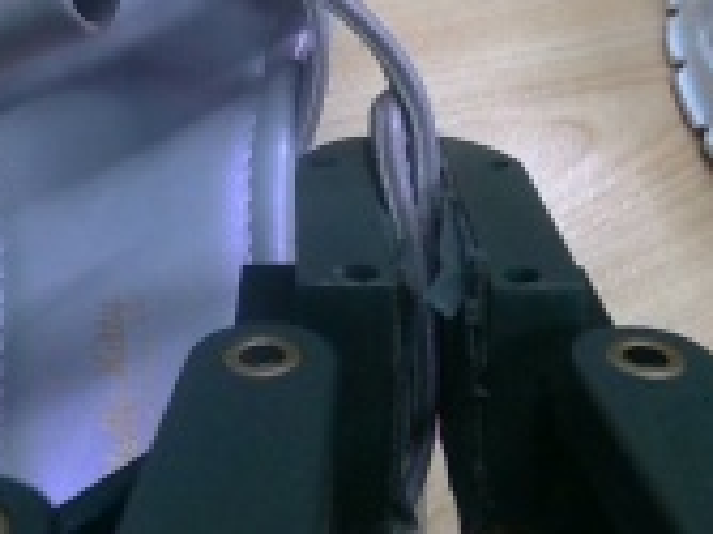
[INFO] measured depth of the spot at pixel (612, 437) (cm): 7
[INFO] farther object (the spot at pixel (625, 433) | the spot at pixel (638, 309)): spot at pixel (638, 309)
[INFO] range delta the spot at pixel (663, 275) minus the spot at pixel (266, 420) (cm): 13
[INFO] farthest of the spot at pixel (441, 322) and the spot at pixel (621, 87): spot at pixel (621, 87)
